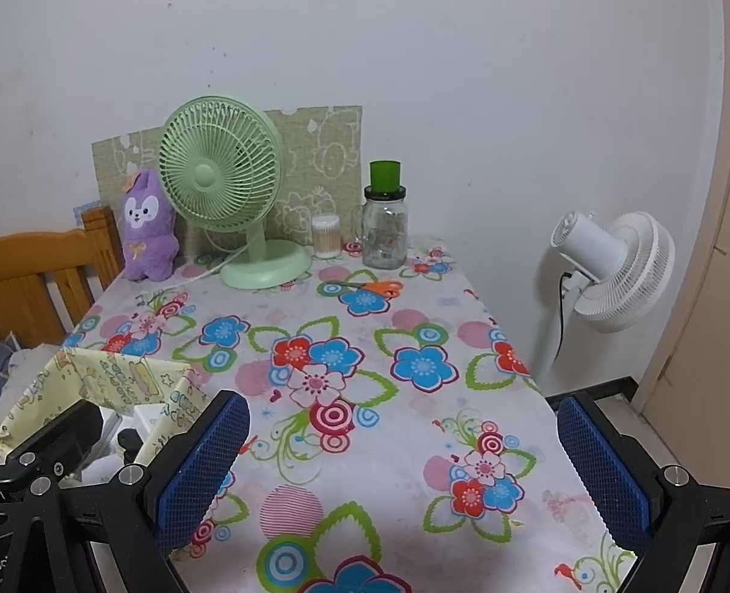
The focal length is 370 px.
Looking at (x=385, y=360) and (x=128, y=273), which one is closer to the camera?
(x=385, y=360)

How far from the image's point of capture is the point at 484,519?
0.263 meters

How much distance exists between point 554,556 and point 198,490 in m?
0.288

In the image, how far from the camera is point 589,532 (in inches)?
9.03

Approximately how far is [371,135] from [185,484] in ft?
2.297

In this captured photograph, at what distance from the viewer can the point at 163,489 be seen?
0.217 feet

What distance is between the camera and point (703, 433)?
0.792m

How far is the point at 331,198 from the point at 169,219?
0.329 metres

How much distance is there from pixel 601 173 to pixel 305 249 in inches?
28.30

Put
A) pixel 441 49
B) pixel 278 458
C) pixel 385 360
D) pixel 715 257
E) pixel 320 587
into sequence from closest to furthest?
pixel 320 587, pixel 278 458, pixel 385 360, pixel 441 49, pixel 715 257

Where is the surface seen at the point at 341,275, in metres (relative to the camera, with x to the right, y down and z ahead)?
(-0.041, -0.037, 0.649)

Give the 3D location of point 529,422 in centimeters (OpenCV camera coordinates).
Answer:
(17.2, 13.5, 35.1)

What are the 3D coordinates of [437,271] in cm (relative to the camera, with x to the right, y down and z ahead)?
(12.7, -4.4, 65.0)

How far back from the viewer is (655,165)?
723 millimetres

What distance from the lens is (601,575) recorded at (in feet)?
0.627

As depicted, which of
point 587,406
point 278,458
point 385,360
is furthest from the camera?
point 385,360

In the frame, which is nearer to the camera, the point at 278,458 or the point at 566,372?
the point at 278,458

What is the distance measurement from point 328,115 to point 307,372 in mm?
481

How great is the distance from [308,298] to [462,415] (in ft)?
1.027

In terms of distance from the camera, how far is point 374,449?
34.0 cm

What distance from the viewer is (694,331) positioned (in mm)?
853

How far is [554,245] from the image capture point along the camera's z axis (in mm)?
700
